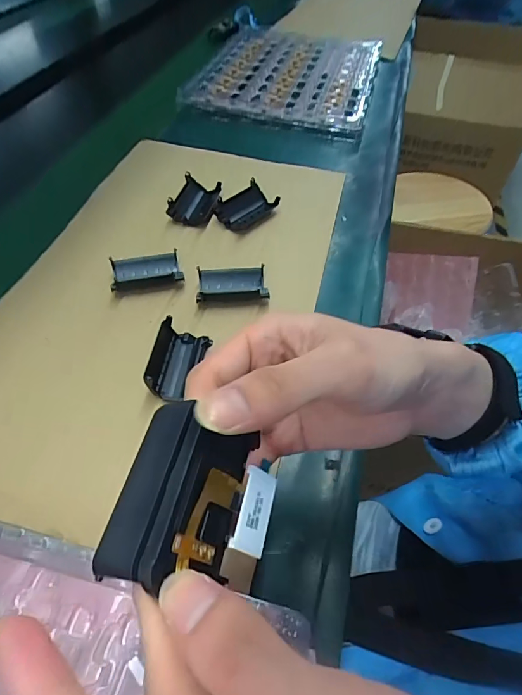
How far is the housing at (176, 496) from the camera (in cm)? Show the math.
Endpoints: (193, 401), (140, 584)
Actual size ≈ 7.1 cm
Size in pixels = sqrt((193 - 140)^2 + (584 - 401)^2) = 191 px
Focal length ≈ 400 px
Distance = focal length * actual size / size in pixels = 400 * 7.1 / 191 = 14.9 cm
